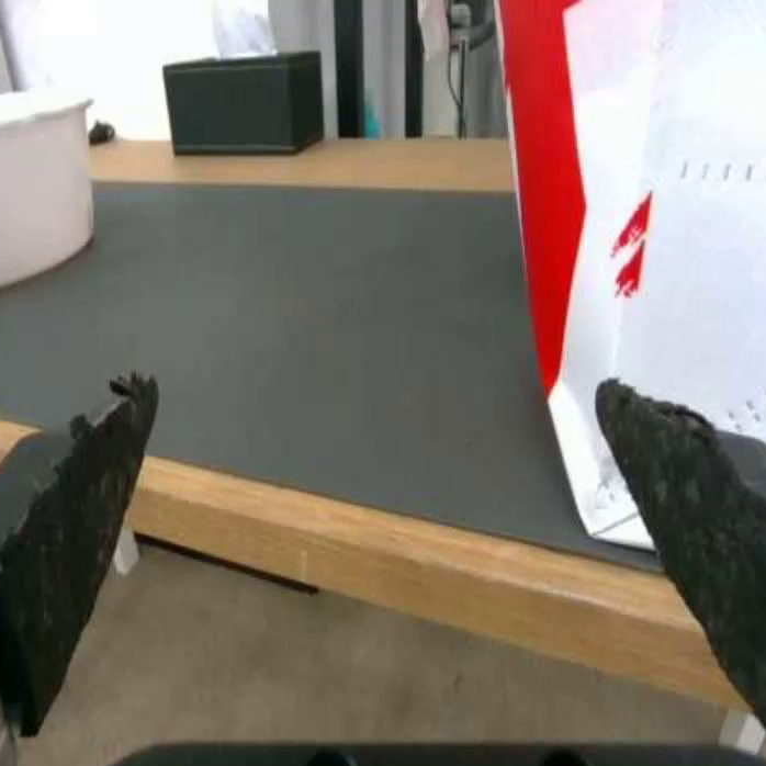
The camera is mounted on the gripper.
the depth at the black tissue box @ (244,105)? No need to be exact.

73 cm

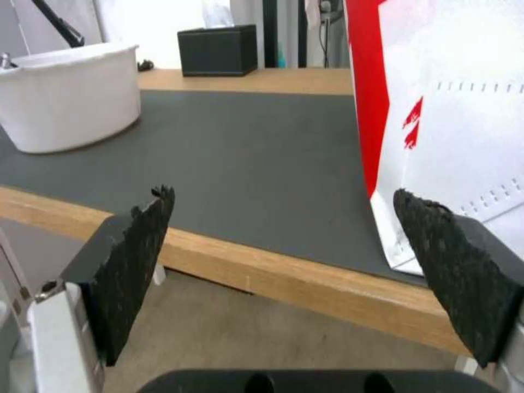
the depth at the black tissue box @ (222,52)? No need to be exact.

72 cm

